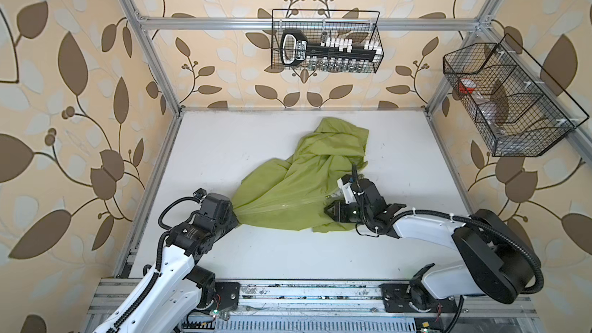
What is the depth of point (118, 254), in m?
0.871
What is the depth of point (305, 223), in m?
0.859
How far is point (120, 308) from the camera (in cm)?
45.3
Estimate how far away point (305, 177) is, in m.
0.923
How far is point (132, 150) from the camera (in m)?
0.938
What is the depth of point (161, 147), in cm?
115.6
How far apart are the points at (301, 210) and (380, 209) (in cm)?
27.2
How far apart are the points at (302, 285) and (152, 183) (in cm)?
68.1
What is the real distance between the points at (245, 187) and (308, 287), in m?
0.357
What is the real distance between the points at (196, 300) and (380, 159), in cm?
79.2
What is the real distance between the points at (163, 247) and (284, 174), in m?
0.486
